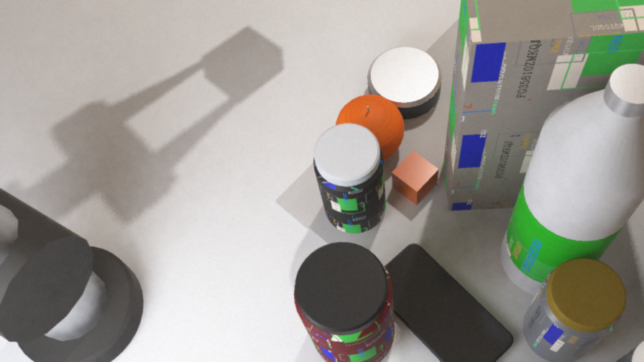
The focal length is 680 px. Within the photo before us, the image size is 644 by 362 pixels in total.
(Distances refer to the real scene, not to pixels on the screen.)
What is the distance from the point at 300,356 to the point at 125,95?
0.40 meters

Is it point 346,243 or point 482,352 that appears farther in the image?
point 482,352

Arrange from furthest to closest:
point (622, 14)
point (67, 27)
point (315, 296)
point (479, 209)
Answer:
1. point (67, 27)
2. point (479, 209)
3. point (315, 296)
4. point (622, 14)

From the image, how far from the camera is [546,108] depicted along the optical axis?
550 millimetres

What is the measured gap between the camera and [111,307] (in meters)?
0.69

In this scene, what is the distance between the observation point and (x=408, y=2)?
0.87 metres

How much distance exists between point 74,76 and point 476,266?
0.56 metres

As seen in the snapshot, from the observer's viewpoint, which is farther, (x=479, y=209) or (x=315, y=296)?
(x=479, y=209)

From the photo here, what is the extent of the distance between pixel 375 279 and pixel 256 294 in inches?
8.05

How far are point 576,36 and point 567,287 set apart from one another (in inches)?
8.11

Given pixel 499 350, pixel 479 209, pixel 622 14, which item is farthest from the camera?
pixel 479 209

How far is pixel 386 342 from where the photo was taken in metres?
0.63

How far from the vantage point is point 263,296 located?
0.71m

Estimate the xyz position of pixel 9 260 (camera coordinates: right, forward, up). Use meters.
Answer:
(-0.242, 0.524, -0.061)

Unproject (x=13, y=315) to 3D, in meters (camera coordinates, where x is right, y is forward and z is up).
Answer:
(-0.245, 0.537, -0.107)

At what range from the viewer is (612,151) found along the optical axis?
450 millimetres

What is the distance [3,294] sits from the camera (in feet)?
1.70

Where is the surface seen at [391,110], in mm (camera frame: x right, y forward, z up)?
(74, 723, 75)

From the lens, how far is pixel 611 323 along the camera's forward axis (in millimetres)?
538

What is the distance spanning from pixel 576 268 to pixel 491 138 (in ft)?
0.43

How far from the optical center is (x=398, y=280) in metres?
0.69

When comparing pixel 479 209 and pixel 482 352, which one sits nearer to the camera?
pixel 482 352

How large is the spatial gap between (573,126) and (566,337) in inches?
7.77
